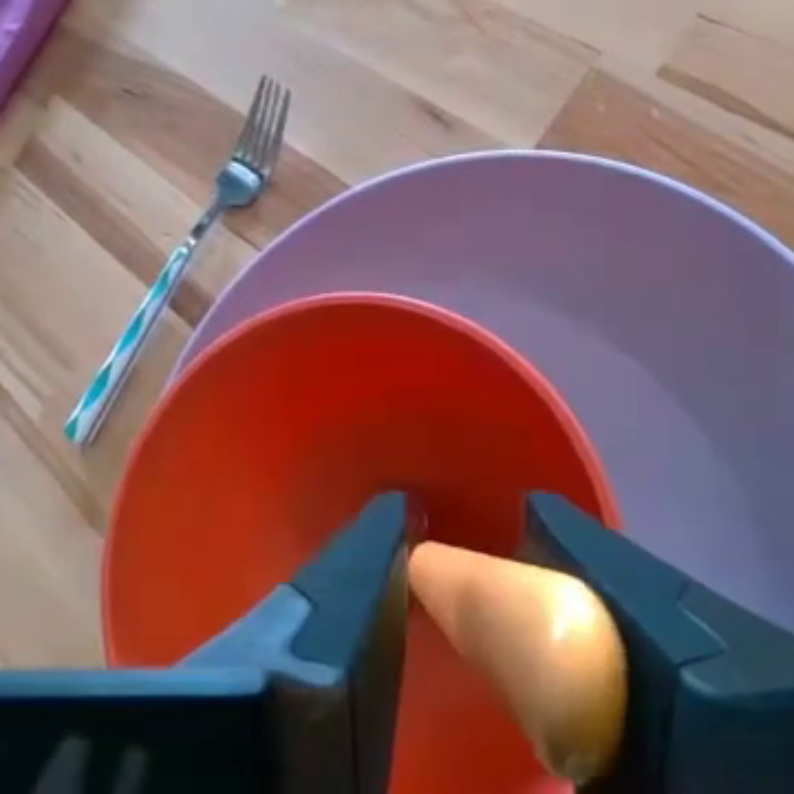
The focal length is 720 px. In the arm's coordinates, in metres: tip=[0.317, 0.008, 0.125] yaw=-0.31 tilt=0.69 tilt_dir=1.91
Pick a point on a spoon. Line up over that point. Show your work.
Spoon: pixel (534, 640)
Spot straight below the gripper: (626, 526)
Gap right in the picture ~ 0.019 m (measured parallel to the ground, though from here the point appears left of the landing spot)
Gap up in the picture ~ -0.012 m
Picture right, in the arm's axes = (cos(yaw), sin(yaw)) = (cos(-0.31), sin(-0.31)) = (0.952, -0.305)
Picture up, in the arm's axes = (-sin(yaw), cos(yaw)) = (0.305, 0.952)
Move = gap right * picture right + gap up * picture up = 0.019 * (0.952, -0.305) + (-0.012) * (0.305, 0.952) = (0.014, -0.017) m
Goal = tip + move = (0.317, 0.008) + (0.014, -0.017) = (0.331, -0.009) m
Distance to move = sqrt(0.014**2 + (-0.017)**2) = 0.022 m
Lined up before moving (within 0.02 m)? 0.022 >= 0.02, so no
